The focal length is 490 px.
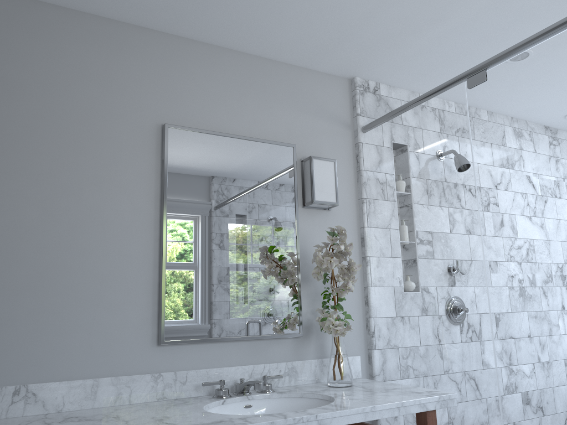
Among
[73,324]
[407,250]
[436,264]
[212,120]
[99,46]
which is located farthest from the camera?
[407,250]

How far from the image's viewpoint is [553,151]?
5.94 meters

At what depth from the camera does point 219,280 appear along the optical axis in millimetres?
2222

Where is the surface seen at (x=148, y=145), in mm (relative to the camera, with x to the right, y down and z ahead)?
(-606, -300, 2206)

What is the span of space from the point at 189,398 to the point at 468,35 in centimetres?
216

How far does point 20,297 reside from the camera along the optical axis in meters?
1.85

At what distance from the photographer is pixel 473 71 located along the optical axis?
7.01 ft

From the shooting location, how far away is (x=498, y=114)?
625 cm

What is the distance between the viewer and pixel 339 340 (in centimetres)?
228

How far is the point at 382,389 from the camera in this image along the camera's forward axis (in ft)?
6.94

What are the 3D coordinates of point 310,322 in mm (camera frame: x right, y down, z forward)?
(136, 547, 2444)

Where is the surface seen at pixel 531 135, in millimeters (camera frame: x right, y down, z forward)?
(3063, -946, 6056)

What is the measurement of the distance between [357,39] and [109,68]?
47.3 inches

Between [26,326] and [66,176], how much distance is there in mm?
606

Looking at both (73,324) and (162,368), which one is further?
(162,368)

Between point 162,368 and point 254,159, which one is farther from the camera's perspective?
point 254,159

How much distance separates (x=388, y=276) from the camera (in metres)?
5.55

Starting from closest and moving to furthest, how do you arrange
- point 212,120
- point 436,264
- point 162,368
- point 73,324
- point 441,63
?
1. point 73,324
2. point 162,368
3. point 212,120
4. point 441,63
5. point 436,264

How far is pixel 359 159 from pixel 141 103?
121cm

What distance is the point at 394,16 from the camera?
2.28 metres

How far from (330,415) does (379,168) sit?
507cm

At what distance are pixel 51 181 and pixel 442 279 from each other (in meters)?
4.24

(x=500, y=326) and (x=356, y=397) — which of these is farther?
(x=500, y=326)
